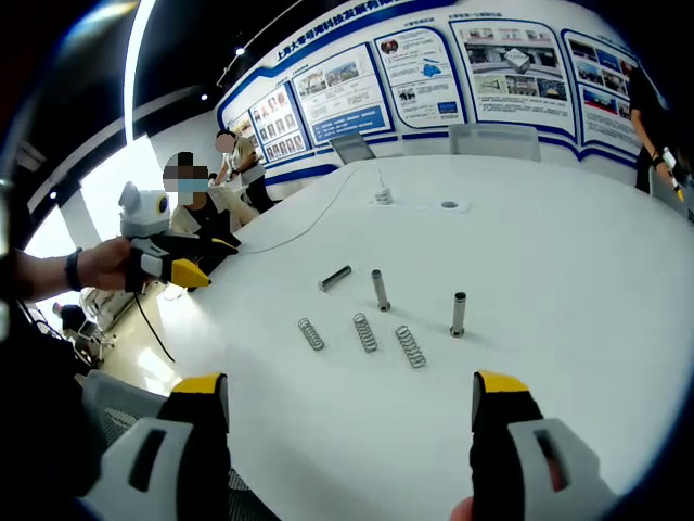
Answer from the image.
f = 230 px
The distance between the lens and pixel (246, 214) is 3.4 feet.
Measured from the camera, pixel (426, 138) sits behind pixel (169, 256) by 5.5 feet.
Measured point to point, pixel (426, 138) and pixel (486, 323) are 7.2 feet apart.
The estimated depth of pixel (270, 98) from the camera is 8.2 feet.
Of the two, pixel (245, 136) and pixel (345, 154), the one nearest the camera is pixel (345, 154).
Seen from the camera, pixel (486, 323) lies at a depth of 0.7 feet.
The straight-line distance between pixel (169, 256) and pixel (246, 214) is 3.0 feet.
